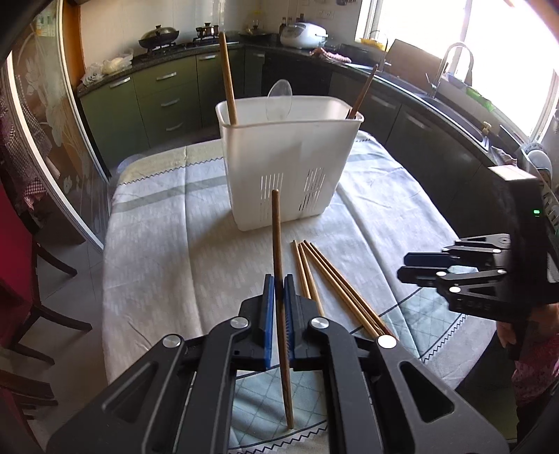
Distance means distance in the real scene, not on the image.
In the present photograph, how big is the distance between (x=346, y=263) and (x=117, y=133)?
1.687m

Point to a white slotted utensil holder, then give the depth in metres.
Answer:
(287,167), 0.212 metres

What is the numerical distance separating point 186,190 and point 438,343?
447mm

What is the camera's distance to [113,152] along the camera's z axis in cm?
119.7

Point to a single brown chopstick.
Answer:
(279,279)

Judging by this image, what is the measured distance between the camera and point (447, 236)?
0.315m

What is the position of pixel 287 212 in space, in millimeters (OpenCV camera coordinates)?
(13, -21, 281)

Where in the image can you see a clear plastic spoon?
(279, 97)

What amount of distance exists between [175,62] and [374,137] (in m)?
1.361

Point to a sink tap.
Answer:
[441, 69]

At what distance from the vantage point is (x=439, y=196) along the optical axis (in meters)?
0.714

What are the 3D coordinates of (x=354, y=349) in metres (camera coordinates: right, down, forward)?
(0.027, 0.042, 0.063)

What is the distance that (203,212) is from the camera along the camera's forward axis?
0.300m

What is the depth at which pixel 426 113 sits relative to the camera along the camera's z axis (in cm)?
59.1

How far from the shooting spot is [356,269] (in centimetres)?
26.7

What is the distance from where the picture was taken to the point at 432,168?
0.693 meters

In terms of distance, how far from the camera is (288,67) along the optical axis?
102.6 cm

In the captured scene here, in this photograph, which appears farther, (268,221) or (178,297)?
(268,221)

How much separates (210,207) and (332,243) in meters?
0.184

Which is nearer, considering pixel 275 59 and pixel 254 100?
pixel 254 100

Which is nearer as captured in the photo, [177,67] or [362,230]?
[362,230]
